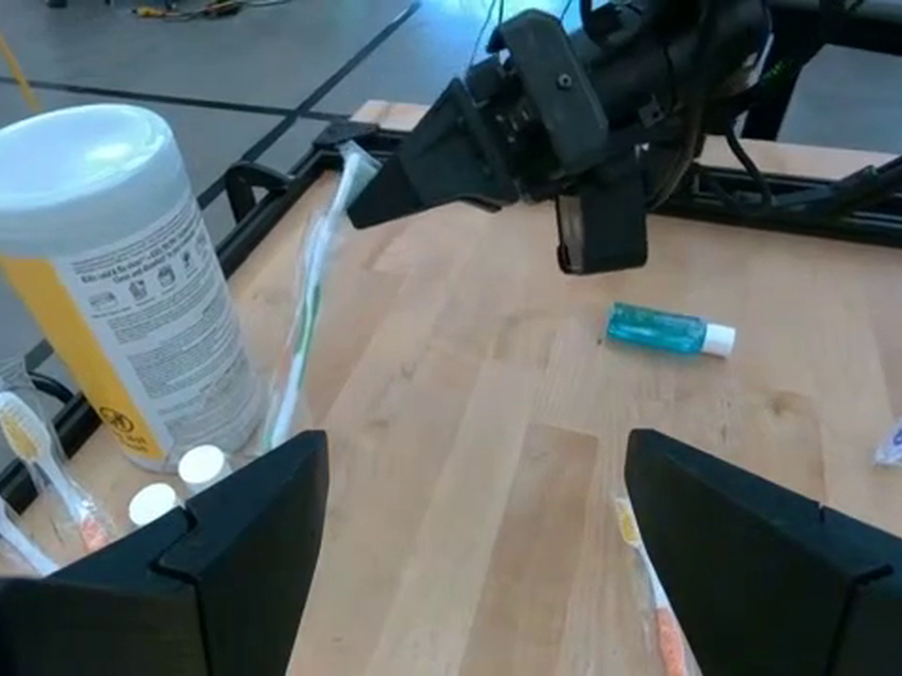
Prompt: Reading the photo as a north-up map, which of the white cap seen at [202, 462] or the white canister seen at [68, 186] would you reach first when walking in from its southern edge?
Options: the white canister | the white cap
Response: the white cap

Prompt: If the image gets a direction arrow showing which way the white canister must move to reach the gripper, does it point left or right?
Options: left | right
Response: right

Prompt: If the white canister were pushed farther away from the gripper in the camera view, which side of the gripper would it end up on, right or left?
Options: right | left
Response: left

